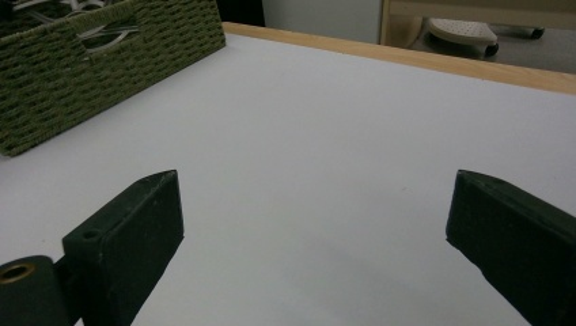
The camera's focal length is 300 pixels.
What's nearer the camera in this picture, the spot at pixel (493, 158) or the spot at pixel (485, 75)? Reply in plain English.
That's the spot at pixel (493, 158).
Work out how far the spot at pixel (185, 288) is from the camera's viewpoint. [millimetres] Reply in plain English.
Depth: 217 mm.
Please determine how far apart the spot at pixel (485, 75) and the spot at pixel (185, 288) are. [millimetres] Reply in plain English.
That's roughly 440 mm.
Who's closer to the camera, the spot at pixel (427, 112) or the spot at pixel (137, 61)? Reply in plain English.
Going with the spot at pixel (427, 112).
